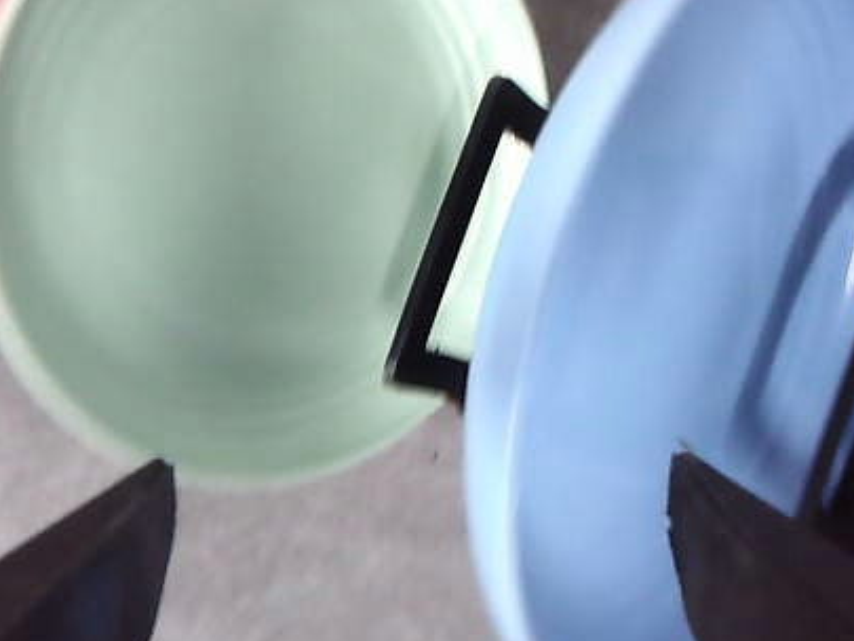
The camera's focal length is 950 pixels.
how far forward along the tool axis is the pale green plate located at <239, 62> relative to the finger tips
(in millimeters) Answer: 201 millimeters
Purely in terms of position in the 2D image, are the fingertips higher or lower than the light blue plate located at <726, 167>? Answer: lower
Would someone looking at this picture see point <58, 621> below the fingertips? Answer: yes
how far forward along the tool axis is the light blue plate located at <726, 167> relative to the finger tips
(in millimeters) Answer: 117 millimeters
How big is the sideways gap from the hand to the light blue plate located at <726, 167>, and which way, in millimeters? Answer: right by 73 millimeters
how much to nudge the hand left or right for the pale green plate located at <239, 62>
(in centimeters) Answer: left by 5.7 centimeters
